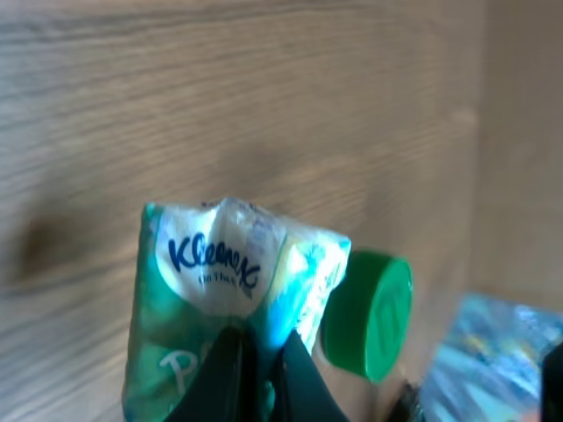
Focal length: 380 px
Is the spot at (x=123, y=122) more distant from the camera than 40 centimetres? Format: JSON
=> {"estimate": false}
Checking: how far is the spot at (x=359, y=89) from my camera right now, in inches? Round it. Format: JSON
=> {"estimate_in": 13}
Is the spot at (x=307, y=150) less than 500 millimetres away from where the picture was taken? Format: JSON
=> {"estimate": true}
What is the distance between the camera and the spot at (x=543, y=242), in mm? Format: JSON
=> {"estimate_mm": 780}
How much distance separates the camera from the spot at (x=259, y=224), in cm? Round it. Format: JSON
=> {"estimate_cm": 9}
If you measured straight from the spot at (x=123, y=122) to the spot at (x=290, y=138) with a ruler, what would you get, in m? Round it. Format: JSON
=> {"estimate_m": 0.12}
